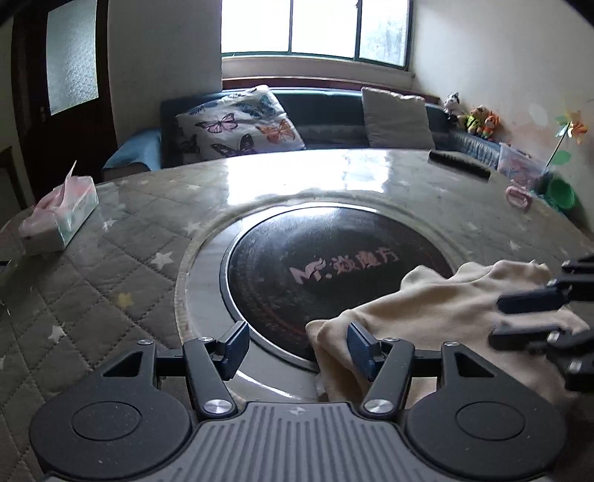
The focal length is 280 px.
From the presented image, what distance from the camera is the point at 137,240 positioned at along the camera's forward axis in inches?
10.74

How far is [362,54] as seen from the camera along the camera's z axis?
218.9 cm

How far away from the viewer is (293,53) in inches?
80.48

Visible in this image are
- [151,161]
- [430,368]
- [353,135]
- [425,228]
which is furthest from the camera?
[353,135]

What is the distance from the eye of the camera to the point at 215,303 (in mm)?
215

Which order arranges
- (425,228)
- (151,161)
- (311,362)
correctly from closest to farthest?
(311,362)
(425,228)
(151,161)

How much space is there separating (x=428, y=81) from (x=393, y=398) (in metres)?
3.106

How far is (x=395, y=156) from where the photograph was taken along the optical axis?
54.4cm

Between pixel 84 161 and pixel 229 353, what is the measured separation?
7.373ft

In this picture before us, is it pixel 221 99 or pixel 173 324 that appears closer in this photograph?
pixel 173 324

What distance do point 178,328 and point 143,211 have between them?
21.4 centimetres

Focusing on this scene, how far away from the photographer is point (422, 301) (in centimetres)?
18.9

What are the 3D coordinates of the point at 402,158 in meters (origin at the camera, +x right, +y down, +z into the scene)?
(0.225, -0.221, 0.541)

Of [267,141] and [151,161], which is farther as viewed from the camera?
[267,141]

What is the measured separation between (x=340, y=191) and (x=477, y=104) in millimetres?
2356

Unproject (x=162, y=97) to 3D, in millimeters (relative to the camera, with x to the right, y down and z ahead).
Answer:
(-890, -1063, 1399)

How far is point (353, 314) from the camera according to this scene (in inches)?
7.00

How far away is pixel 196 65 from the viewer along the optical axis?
135.9 cm

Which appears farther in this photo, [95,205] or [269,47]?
[269,47]

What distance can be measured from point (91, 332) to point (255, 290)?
0.149m

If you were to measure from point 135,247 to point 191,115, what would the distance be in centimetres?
133.3

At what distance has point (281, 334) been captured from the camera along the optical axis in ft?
0.642

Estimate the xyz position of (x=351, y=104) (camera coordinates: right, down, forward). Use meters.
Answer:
(0.364, -1.100, 1.689)
